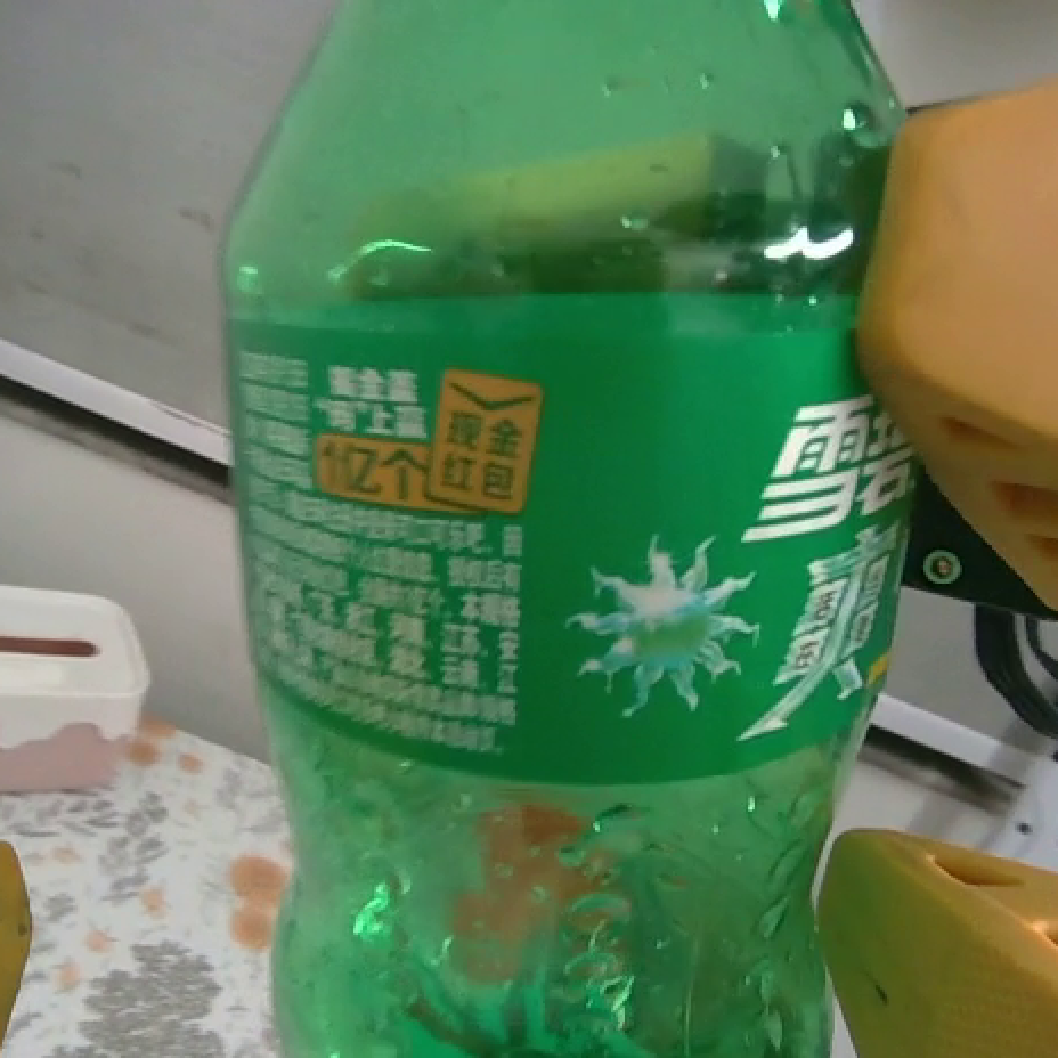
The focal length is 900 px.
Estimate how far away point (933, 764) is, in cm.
75.7
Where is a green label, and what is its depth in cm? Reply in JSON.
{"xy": [571, 525], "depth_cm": 5.9}
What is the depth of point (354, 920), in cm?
8.6
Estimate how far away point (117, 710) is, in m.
0.598
